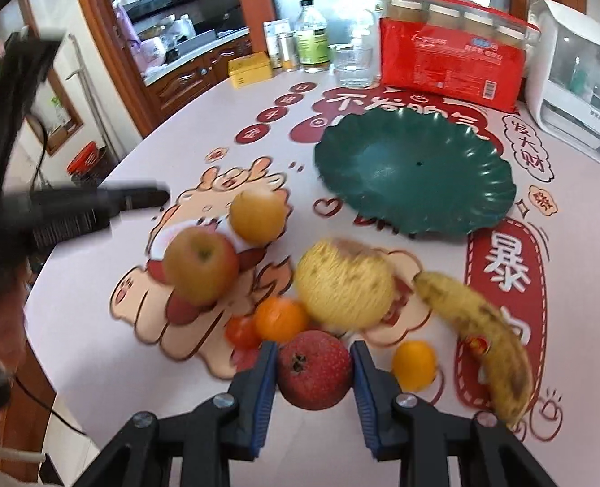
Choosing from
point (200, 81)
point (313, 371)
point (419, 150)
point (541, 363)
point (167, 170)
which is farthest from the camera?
point (200, 81)

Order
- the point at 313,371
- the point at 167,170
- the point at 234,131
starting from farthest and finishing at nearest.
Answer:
the point at 234,131 → the point at 167,170 → the point at 313,371

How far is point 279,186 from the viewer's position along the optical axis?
317 mm

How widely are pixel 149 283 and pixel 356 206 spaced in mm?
230

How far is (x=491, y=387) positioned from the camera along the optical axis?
0.140 meters

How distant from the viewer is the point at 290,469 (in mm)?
144

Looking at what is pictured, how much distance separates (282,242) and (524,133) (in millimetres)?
477

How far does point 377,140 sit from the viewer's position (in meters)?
0.333

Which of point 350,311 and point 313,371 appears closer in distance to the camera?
point 313,371

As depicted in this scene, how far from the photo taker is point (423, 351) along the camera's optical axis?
0.516 feet

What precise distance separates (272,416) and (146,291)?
0.612 feet

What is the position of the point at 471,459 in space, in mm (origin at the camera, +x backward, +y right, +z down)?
(-48, 49, 60)

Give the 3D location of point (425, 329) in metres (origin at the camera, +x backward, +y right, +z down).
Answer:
(-0.191, 0.098, 0.066)

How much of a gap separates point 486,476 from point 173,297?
0.274m

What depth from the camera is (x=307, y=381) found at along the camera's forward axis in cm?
9.5

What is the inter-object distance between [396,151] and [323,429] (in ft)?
1.019

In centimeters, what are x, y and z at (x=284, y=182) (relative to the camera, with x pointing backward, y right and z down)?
(-32.1, -1.9, -7.3)

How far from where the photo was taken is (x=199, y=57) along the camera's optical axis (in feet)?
4.217

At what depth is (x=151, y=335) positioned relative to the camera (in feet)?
0.746

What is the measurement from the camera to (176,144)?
0.455 meters

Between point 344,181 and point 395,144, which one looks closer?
point 344,181

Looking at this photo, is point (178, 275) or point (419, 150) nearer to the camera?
point (178, 275)

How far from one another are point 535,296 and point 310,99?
1.545 ft
